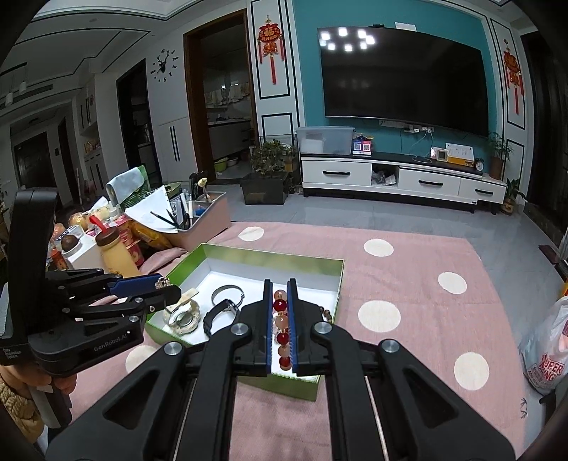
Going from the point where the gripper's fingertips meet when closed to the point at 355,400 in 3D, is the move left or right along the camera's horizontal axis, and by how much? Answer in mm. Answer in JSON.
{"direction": "right", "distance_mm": 18}

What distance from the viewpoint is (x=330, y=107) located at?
1.711 meters

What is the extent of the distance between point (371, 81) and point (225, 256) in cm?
193.5

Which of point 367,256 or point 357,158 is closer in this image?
point 367,256

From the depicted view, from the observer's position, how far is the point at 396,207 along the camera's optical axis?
1646 millimetres

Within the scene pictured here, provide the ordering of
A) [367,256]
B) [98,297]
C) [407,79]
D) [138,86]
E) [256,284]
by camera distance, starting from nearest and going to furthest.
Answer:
[98,297]
[256,284]
[367,256]
[407,79]
[138,86]

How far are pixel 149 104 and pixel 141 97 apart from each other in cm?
132.6

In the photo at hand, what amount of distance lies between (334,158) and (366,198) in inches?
18.09

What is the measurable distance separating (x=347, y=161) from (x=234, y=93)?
3080mm

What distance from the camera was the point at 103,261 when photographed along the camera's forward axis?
388 mm

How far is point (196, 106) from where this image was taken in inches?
88.53

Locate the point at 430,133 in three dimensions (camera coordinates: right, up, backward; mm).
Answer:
(1364, 882, -1511)

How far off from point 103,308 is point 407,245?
21.60 inches

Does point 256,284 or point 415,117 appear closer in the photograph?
point 256,284

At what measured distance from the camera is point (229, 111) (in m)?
3.719

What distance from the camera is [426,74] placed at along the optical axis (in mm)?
1217

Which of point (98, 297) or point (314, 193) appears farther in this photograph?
point (314, 193)

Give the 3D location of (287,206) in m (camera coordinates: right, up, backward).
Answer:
(0.052, 0.200, -1.840)

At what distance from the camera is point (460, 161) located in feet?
4.749

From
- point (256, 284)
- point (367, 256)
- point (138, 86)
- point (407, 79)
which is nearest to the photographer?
point (256, 284)

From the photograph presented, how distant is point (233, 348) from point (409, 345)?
29.8 cm

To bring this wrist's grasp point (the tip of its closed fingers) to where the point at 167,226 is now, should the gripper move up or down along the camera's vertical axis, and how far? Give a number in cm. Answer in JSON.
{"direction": "up", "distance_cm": 4.5}

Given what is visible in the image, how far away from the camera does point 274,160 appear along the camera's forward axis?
6.486 ft

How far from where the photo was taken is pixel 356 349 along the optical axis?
6.3cm

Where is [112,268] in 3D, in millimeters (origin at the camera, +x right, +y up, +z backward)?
(-363, -83, -362)

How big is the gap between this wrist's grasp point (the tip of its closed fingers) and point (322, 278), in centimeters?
24.2

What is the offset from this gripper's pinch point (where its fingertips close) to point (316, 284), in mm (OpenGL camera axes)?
(60, -58, -240)
